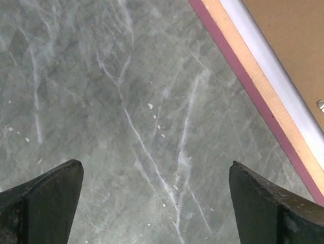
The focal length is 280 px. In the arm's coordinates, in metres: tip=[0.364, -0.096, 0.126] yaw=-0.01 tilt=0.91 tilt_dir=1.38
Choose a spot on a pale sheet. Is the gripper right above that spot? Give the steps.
Pale sheet: pixel (280, 79)
Spot straight below the gripper: (131, 151)
Gap right in the image ≈ 0.158 m
Gap up in the image ≈ 0.076 m
Image right, in the arm's axes = (cos(yaw), sin(yaw)) = (cos(-0.01), sin(-0.01)) = (1.000, -0.010)
Image up, in the arm's axes = (-sin(yaw), cos(yaw)) = (0.010, 1.000)
Move = gap right * image right + gap up * image up = 0.158 * (1.000, -0.010) + 0.076 * (0.010, 1.000) = (0.159, 0.074) m
Goal = tip + move = (0.364, -0.096) + (0.159, 0.074) = (0.523, -0.022) m
Distance to move = sqrt(0.159^2 + 0.074^2) = 0.175 m
Lined up (within 0.02 m)? 0.175 >= 0.02, so no
